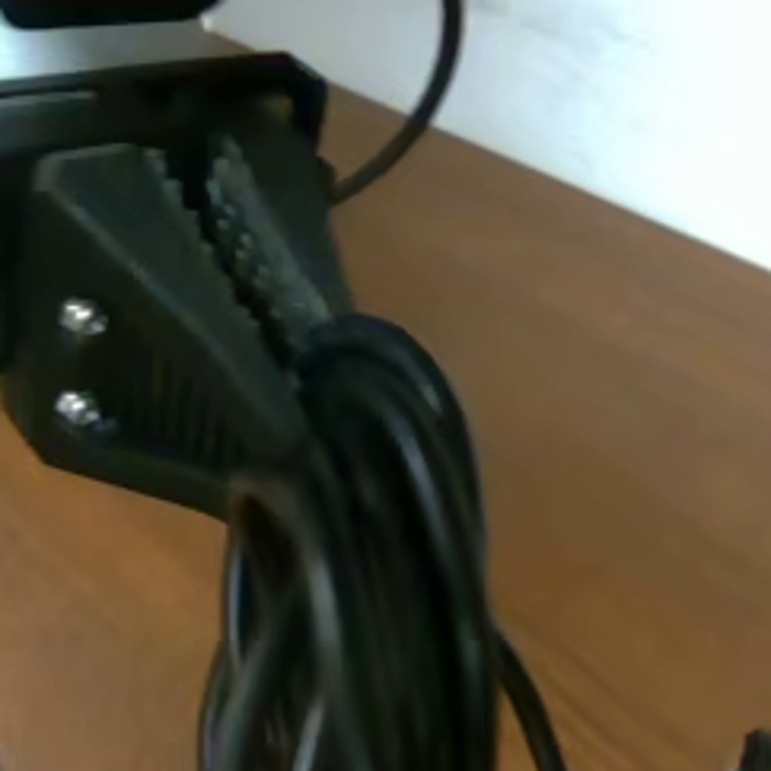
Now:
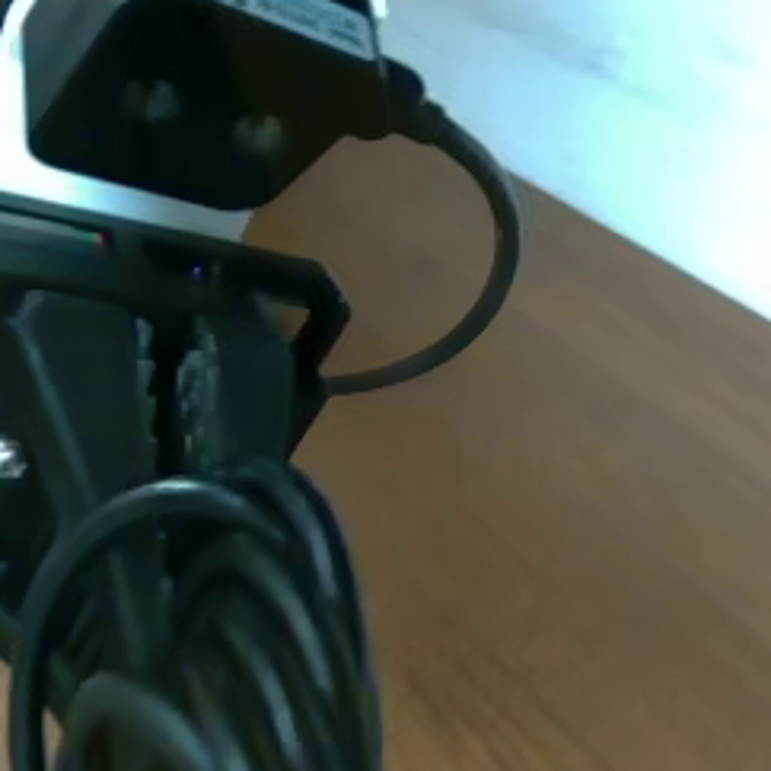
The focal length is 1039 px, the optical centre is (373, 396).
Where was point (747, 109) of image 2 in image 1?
[639, 30]
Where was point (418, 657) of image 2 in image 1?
hidden
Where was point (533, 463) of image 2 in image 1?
[473, 390]
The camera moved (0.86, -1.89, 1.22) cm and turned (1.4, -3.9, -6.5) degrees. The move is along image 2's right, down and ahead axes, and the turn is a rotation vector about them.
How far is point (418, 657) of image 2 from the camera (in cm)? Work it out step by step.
Match in image 1: hidden, so can't triangulate
Estimated depth: about 52.3 cm
